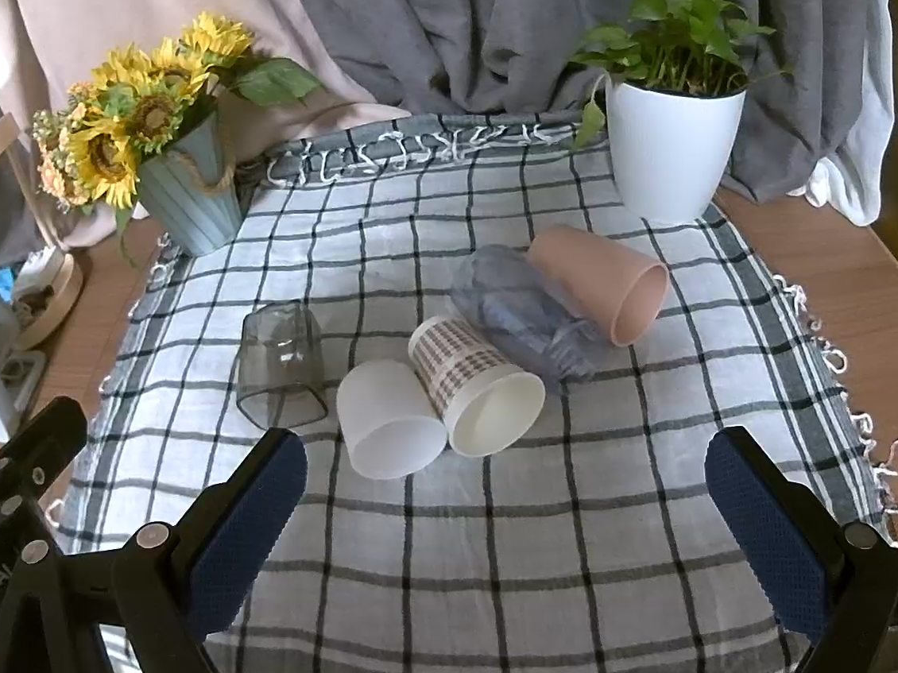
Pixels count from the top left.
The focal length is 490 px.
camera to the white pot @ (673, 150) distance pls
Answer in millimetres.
418 millimetres
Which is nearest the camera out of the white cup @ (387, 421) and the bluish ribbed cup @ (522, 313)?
the white cup
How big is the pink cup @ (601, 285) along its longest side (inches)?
4.6 inches
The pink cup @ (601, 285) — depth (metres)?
0.357 metres
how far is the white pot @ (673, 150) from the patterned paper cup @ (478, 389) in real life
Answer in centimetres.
28.3 centimetres
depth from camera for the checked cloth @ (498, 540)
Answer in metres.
0.289 metres
